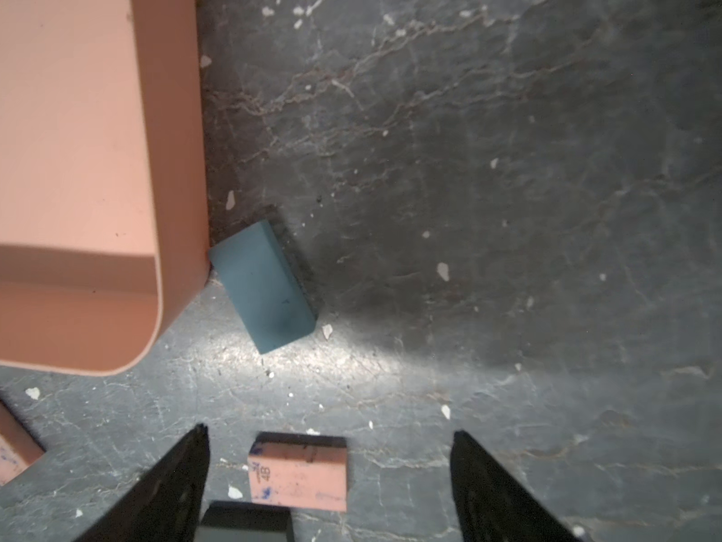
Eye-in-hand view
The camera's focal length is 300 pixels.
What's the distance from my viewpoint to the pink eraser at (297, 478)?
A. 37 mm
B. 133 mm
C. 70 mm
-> B. 133 mm
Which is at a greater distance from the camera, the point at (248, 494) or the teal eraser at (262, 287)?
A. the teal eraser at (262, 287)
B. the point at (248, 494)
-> B. the point at (248, 494)
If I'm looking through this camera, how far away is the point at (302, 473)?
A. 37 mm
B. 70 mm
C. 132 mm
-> C. 132 mm
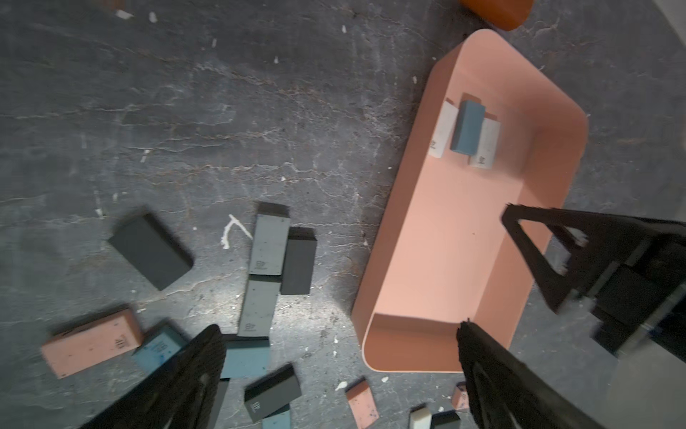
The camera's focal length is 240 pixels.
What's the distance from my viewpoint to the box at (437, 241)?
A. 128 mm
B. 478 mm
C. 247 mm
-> C. 247 mm
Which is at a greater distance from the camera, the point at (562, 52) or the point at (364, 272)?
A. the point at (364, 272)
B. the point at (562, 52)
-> B. the point at (562, 52)
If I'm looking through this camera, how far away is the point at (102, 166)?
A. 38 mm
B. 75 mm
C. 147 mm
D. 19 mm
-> C. 147 mm
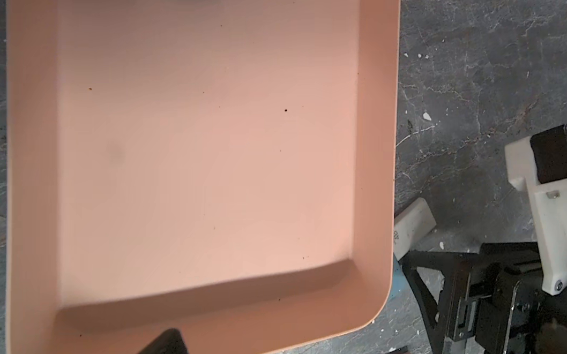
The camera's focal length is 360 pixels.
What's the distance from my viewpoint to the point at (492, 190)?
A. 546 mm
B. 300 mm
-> B. 300 mm
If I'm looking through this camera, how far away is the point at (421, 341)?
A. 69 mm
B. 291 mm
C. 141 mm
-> B. 291 mm
